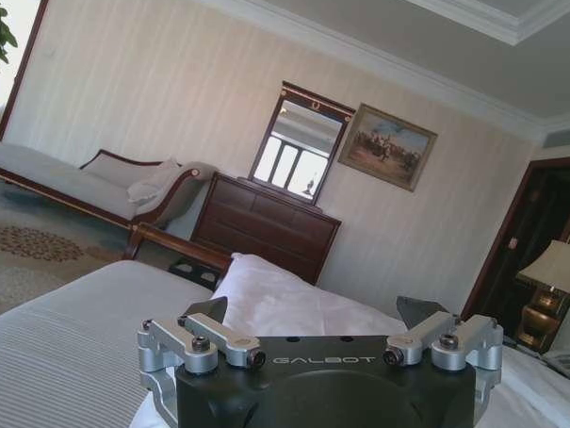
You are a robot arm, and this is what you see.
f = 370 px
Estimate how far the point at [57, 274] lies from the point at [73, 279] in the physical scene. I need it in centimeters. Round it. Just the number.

10

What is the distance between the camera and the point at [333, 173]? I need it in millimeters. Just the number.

3606

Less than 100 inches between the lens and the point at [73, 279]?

Yes.

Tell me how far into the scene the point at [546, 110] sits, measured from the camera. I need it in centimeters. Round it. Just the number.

329

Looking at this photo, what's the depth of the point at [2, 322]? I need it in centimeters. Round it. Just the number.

89

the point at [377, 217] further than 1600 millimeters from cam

Yes.

